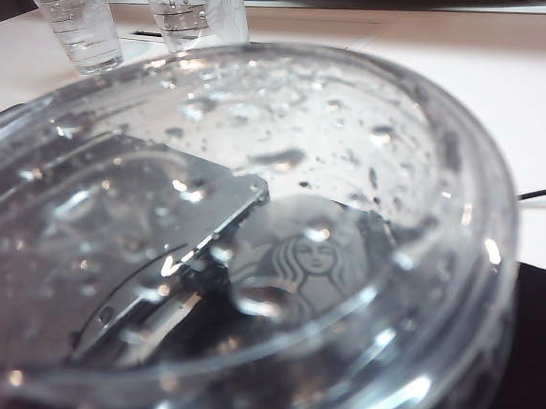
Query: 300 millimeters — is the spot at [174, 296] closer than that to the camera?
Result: Yep.
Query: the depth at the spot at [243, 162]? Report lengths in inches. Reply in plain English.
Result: From where the picture was taken, the spot at [243, 162] is about 12.2 inches away.
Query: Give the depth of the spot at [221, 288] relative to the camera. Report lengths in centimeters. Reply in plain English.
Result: From the lens, the spot at [221, 288] is about 21.7 centimeters away.
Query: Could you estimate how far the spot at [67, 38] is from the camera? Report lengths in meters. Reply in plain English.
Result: Along the camera's viewing axis, the spot at [67, 38] is 0.507 meters out.
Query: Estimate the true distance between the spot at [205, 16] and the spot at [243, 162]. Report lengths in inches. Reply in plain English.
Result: The Euclidean distance from the spot at [205, 16] to the spot at [243, 162] measures 4.9 inches.
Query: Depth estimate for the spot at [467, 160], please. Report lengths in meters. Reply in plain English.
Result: Looking through the camera, the spot at [467, 160] is about 0.274 meters away.
